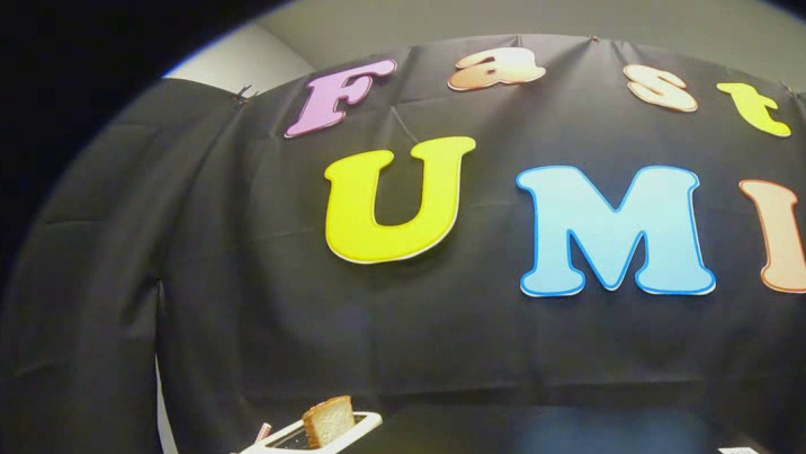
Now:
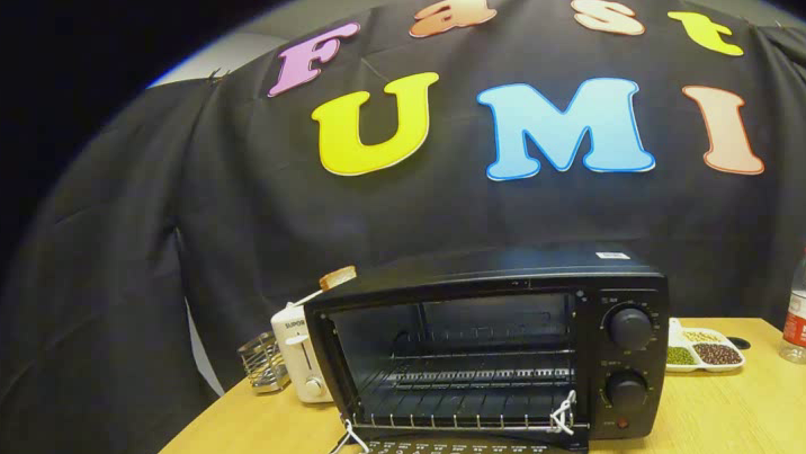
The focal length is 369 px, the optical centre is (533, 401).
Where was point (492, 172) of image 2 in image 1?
[527, 284]
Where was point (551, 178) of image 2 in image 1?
[595, 297]
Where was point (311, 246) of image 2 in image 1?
[302, 346]
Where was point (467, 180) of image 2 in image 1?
[496, 289]
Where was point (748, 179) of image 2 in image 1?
[801, 299]
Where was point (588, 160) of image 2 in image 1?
[640, 277]
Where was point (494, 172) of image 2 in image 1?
[530, 285]
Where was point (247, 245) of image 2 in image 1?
[230, 326]
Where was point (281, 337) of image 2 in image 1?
out of view
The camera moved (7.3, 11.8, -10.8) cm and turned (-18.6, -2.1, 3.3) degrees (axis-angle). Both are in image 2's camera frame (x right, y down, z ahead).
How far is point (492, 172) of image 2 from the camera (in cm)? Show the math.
Match in image 1: (527, 284)
Lens distortion: too large to triangulate
Depth by eye ≈ 57.9 cm
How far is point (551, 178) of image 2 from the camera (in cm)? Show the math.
Match in image 1: (595, 297)
Lens distortion: too large to triangulate
Depth by eye ≈ 58.6 cm
